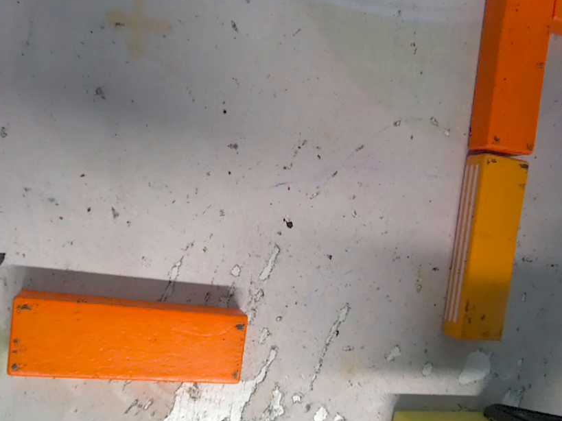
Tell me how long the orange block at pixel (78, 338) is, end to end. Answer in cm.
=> 8.7
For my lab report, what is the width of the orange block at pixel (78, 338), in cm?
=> 2.9
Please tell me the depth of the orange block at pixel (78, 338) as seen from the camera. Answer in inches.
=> 6.9
